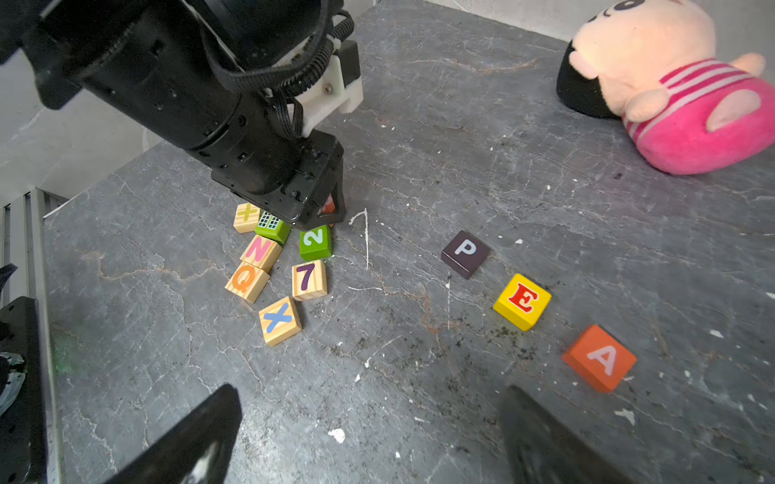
In this wrist-cam shot, is the green cube at pixel (316, 239) right of the fingers? Yes or no?

No

In order to align with the block at pixel (601, 360), should the arm translate left or right?

My answer: right.

Along the approach vector, what's the offset from the TCP to the block at pixel (601, 360)? (Unit: inches)

2.8 inches or so.

